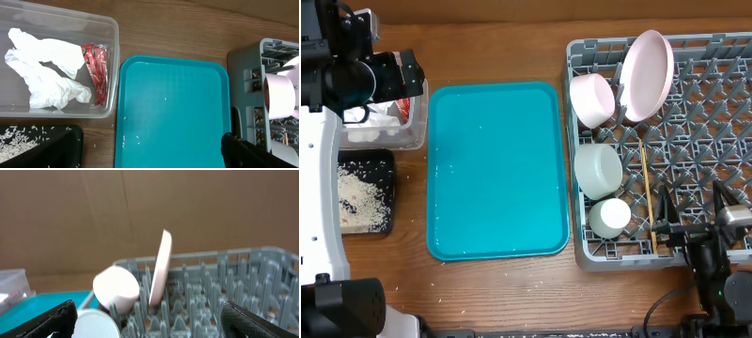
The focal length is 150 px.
Out of the surface at <98, 308> and the brown cardboard wall at <140, 208>, the one further from the camera is the brown cardboard wall at <140, 208>.
Between the surface at <261, 194> and the surface at <57, 228>, the one closer to the camera is the surface at <261, 194>.
The distance from the brown cardboard wall at <140, 208> to the surface at <209, 208> is 0.248 metres.
The distance between the lens and the surface at <25, 192> is 0.618 metres.
The surface at <211, 243> appears at a camera distance of 0.576 metres.
From where the picture was taken, the surface at <209, 208> is about 0.533 metres away.
A string stretched from the surface at <211, 243> to the surface at <57, 228> would measure 0.643 metres.
As the crow flies, the surface at <25, 192> to the surface at <98, 308> is 0.613 metres.
